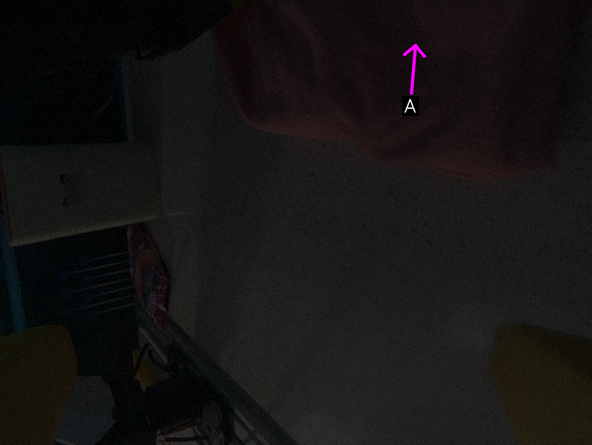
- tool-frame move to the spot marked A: 2.7 inches to the right, 1.8 inches up, 6.0 inches forward.
